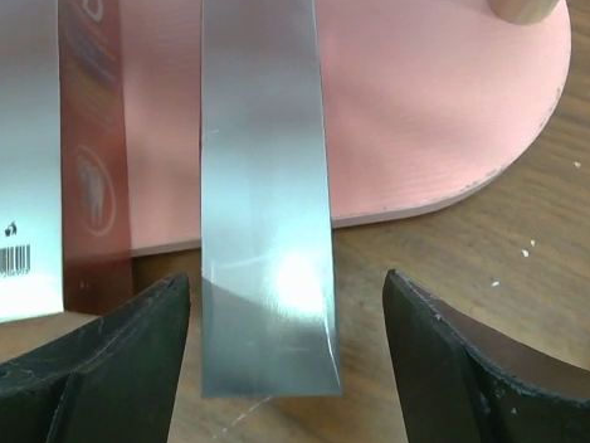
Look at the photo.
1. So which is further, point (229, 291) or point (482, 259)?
Of point (229, 291) and point (482, 259), the one with the larger depth is point (482, 259).
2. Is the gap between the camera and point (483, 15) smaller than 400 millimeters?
yes
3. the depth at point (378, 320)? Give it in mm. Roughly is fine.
The distance from the camera to point (378, 320) is 222 millimeters.
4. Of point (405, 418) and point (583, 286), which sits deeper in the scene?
Between point (405, 418) and point (583, 286), the more distant from the lens is point (583, 286).
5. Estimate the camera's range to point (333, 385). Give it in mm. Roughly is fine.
Point (333, 385) lies at roughly 132 millimeters from the camera.
